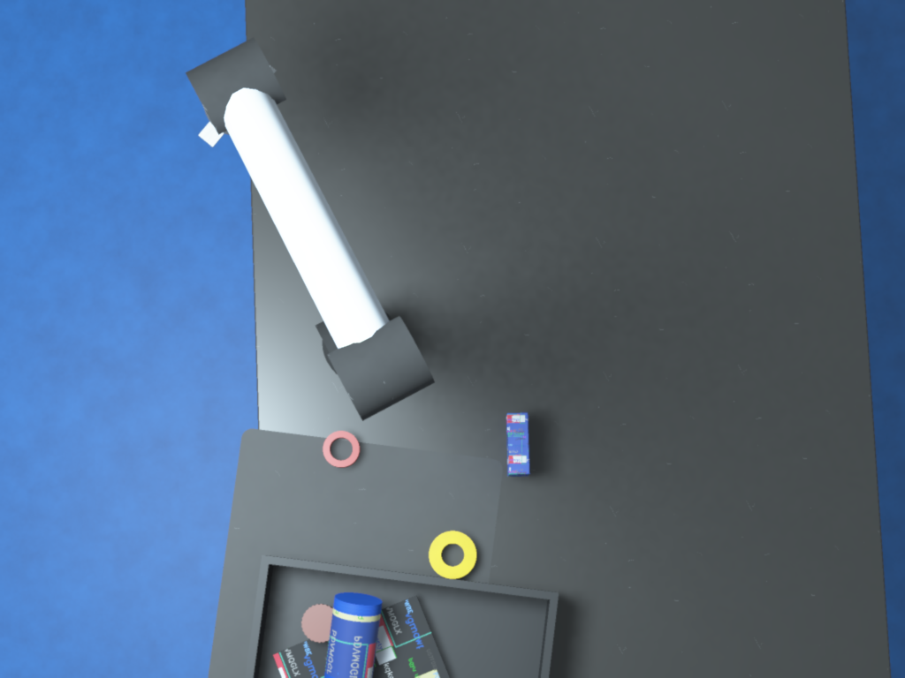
1. Depth estimate for the cap at 317,622, please. Give it in metres.
2.65 m
2. which one closer to camera, the spot at 472,674 or the spot at 400,395?
The spot at 400,395
3. What's nearer the camera in this picture, the spot at 47,561 or the spot at 388,626?
The spot at 388,626
4. Give the depth of the box at 517,445 relative to the camera. Give it in metres.
2.65 m
5. Estimate the camera's range to the spot at 437,654. Give it in metres.
2.66 m
6. What's the range from the camera to the spot at 902,112 in metres?
3.64 m
7. What depth does the camera see the spot at 193,390 at in metres?
3.58 m
